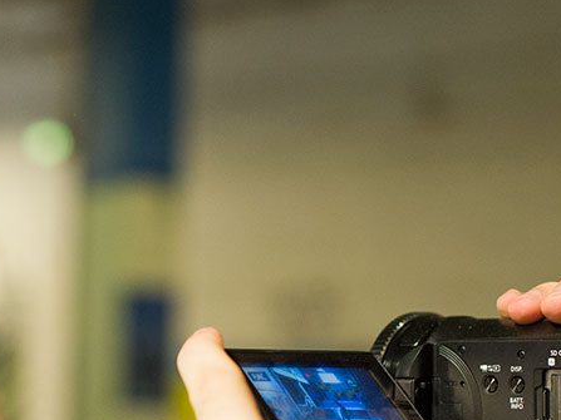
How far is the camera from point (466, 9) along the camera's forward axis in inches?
303

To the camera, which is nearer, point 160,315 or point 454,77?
point 160,315

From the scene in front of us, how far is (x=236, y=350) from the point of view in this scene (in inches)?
32.9

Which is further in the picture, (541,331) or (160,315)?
(160,315)

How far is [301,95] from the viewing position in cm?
840

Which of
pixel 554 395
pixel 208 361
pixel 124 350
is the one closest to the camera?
pixel 208 361

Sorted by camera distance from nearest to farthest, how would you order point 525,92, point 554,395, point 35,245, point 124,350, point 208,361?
point 208,361 < point 554,395 < point 124,350 < point 525,92 < point 35,245

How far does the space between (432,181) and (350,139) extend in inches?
22.8

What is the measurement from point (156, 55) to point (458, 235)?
3.30 meters

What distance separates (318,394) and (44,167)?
8901mm

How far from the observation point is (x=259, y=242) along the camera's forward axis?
28.0 ft

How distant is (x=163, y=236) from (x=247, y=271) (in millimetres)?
3997

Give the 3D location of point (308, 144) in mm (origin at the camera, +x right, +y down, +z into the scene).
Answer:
(148, -357, 8347)

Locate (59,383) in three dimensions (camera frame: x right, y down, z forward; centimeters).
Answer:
(-142, 112, 969)

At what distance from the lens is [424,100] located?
25.8 ft

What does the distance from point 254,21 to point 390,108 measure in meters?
1.07

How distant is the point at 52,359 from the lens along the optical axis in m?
9.74

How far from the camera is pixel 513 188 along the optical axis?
24.4ft

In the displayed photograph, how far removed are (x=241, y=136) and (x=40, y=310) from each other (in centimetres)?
202

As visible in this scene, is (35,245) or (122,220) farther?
(35,245)

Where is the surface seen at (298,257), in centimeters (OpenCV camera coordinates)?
(9, 26, 831)

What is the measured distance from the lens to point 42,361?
978 centimetres

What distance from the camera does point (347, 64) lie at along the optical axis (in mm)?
8224
